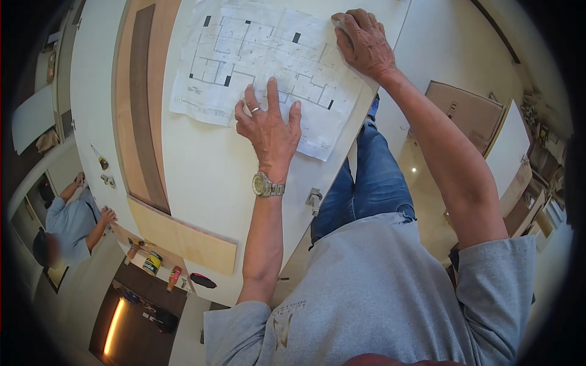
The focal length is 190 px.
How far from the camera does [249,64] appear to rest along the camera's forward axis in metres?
0.329

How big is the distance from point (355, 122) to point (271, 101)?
0.615 feet

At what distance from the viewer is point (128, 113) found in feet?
1.348

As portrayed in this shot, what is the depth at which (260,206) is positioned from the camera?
1.172 feet

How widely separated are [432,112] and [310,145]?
0.891ft

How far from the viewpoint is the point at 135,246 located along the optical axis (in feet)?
2.763

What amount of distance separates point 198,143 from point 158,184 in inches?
11.10

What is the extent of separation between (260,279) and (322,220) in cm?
29.9

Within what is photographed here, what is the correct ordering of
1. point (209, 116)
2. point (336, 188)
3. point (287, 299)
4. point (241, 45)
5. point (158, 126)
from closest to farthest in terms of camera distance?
point (287, 299) → point (241, 45) → point (209, 116) → point (158, 126) → point (336, 188)

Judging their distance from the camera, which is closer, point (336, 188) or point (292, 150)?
point (292, 150)

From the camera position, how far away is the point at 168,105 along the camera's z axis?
0.375 m

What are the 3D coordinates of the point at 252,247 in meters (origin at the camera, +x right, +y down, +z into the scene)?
(-0.084, 0.134, 0.360)

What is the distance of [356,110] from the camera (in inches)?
14.50

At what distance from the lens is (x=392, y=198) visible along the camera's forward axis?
52.0 cm

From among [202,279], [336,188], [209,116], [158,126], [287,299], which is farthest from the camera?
[202,279]

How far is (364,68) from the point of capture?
0.283 m

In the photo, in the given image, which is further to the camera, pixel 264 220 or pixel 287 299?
pixel 264 220

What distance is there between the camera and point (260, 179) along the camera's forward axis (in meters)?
0.347

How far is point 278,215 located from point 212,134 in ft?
0.887

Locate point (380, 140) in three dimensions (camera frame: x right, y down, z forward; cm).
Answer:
(37.7, -18.0, 74.2)

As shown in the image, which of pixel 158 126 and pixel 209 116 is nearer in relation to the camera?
pixel 209 116

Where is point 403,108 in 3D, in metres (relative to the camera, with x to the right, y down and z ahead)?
(0.189, -0.126, 0.264)

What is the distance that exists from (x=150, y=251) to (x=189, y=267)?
0.358 meters
